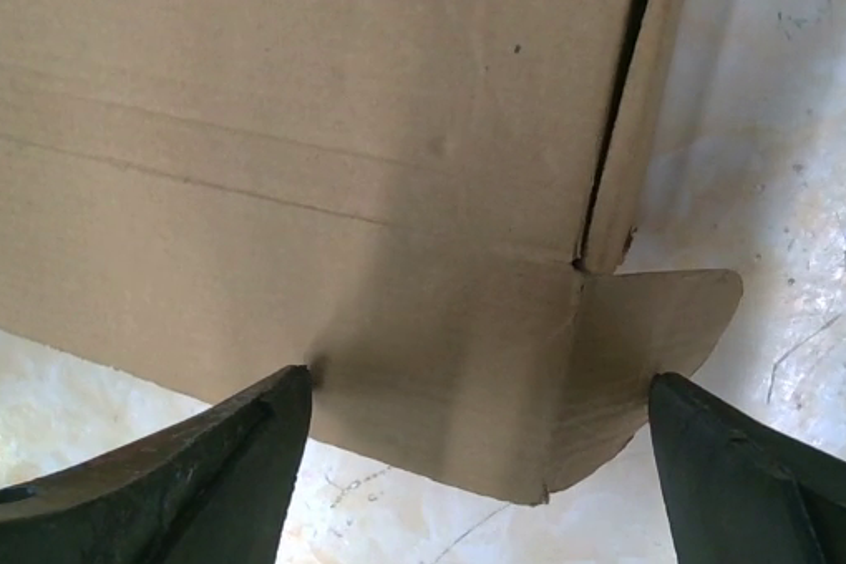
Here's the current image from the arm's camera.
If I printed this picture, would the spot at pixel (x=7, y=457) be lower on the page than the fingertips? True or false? True
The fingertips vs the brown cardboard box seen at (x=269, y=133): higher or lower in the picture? Lower
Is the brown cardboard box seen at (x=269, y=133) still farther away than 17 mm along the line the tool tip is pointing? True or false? True
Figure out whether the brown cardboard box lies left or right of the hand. left
